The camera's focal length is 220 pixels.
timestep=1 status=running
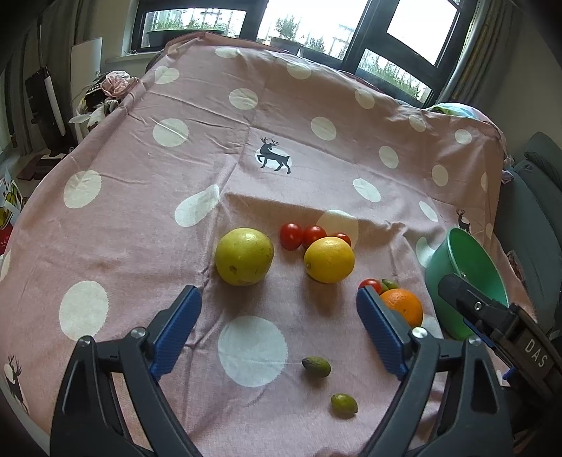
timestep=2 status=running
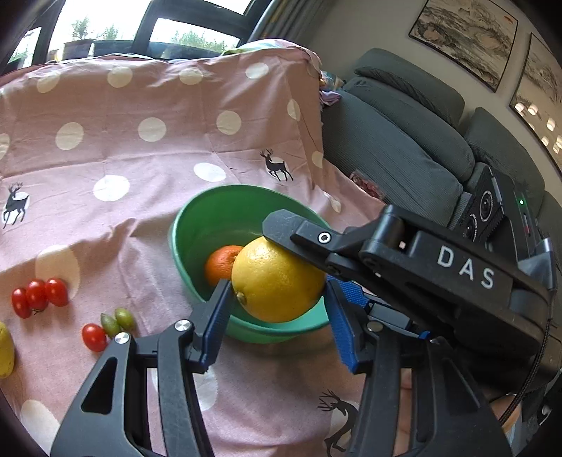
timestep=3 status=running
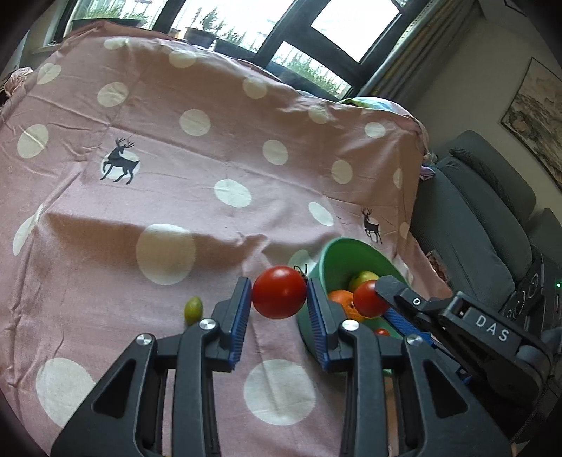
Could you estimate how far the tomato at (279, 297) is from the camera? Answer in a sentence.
The tomato at (279, 297) appears at a camera distance of 4 inches.

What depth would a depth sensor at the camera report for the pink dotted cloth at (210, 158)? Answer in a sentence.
The pink dotted cloth at (210, 158) appears at a camera distance of 14 inches.

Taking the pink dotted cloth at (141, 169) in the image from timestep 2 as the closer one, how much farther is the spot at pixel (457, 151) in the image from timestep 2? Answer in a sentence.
Behind the pink dotted cloth at (141, 169) in the image from timestep 2, at a greater camera distance, sits the spot at pixel (457, 151) in the image from timestep 2, by 11 inches.

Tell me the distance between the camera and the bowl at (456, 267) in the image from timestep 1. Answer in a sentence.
The z-distance from the camera to the bowl at (456, 267) in the image from timestep 1 is 8 inches.

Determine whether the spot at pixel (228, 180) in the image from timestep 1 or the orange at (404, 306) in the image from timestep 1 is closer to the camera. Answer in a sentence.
Between the spot at pixel (228, 180) in the image from timestep 1 and the orange at (404, 306) in the image from timestep 1, the lens is nearest to the orange at (404, 306) in the image from timestep 1.

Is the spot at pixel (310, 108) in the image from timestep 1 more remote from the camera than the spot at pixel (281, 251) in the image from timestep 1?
Yep.

